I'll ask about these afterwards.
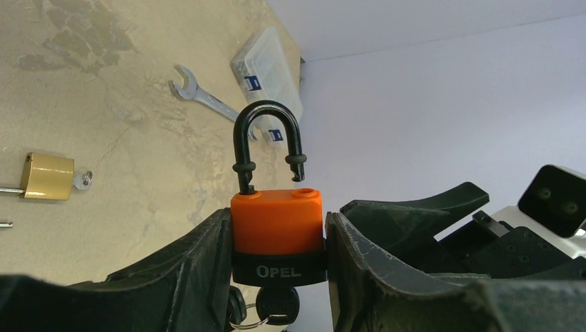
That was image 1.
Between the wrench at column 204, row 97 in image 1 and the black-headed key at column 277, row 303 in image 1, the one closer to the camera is the black-headed key.
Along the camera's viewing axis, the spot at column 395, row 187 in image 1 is 71 cm out.
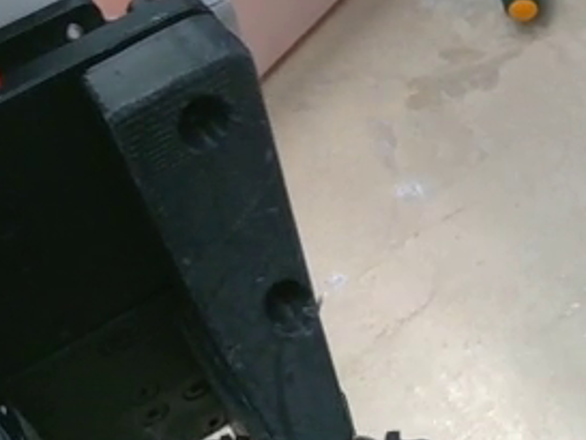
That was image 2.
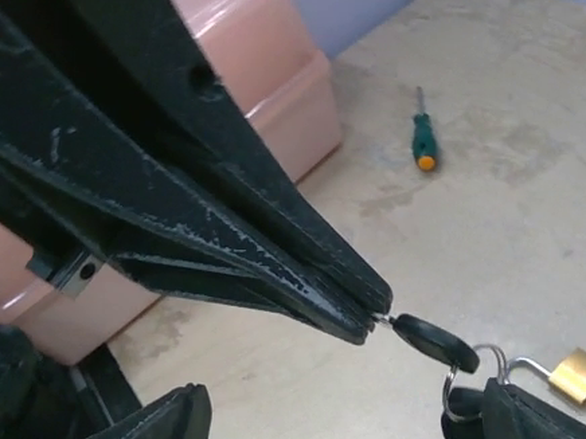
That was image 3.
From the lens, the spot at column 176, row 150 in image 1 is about 39 cm away.
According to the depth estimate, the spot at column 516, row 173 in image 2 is 52 cm from the camera.
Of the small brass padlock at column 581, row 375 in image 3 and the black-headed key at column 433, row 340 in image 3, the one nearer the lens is the black-headed key.
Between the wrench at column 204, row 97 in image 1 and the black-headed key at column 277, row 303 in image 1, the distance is 36 cm.
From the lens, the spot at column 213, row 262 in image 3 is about 17 cm away.
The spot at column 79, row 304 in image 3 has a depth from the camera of 58 cm.
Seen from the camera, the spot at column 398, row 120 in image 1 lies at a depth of 74 cm.
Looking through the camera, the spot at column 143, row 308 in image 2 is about 16 cm away.
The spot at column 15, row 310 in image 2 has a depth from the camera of 15 cm.
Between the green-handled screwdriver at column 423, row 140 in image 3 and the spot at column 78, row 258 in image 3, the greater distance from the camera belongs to the green-handled screwdriver at column 423, row 140 in image 3.
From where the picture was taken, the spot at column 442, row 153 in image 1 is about 69 cm away.
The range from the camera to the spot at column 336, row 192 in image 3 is 66 cm.
